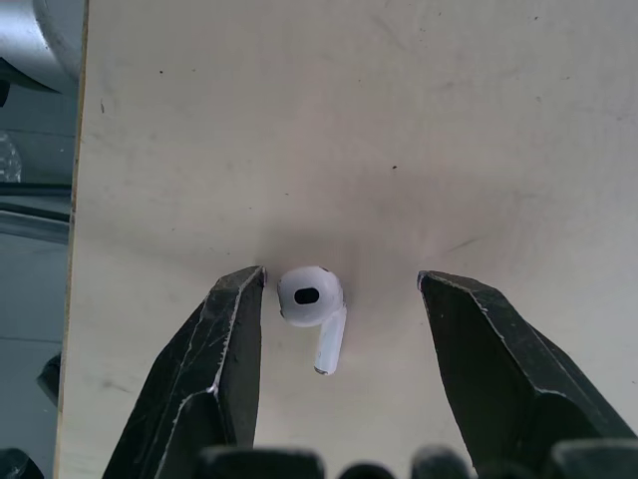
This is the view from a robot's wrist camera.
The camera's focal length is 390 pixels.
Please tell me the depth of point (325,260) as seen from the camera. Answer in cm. 9.9 cm
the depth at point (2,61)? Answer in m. 0.201 m
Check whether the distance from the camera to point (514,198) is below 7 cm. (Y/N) N
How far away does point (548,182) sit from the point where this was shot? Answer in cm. 9.6 cm
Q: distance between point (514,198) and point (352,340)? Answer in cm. 5.5 cm
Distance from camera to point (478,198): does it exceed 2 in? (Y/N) Y
